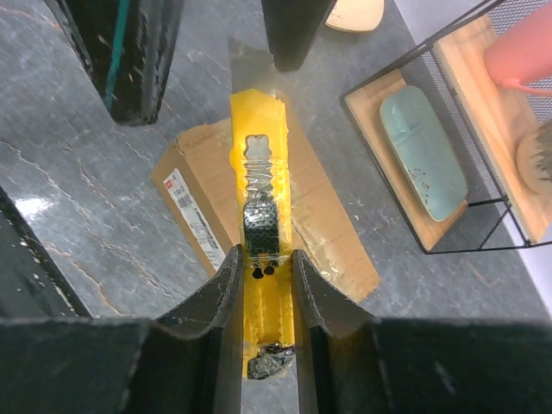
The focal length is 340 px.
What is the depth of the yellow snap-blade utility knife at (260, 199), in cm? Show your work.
Physical size ≈ 13.2 cm
Opposite edges: (254, 49), (269, 375)
Apparent size = √((269 − 254)² + (375 − 49)²) = 326 px
Distance from the camera = focal length × physical size ÷ apparent size = 340 × 13.2 ÷ 326 = 13.8 cm
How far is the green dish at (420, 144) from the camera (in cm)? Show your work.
Physical size ≈ 22.0 cm
Opposite edges: (394, 93), (455, 210)
Apparent size = √((455 − 394)² + (210 − 93)²) = 132 px
Distance from the camera = focal length × physical size ÷ apparent size = 340 × 22.0 ÷ 132 = 56.7 cm
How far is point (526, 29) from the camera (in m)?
0.393
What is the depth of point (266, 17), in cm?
14.8
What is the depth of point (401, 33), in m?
0.642
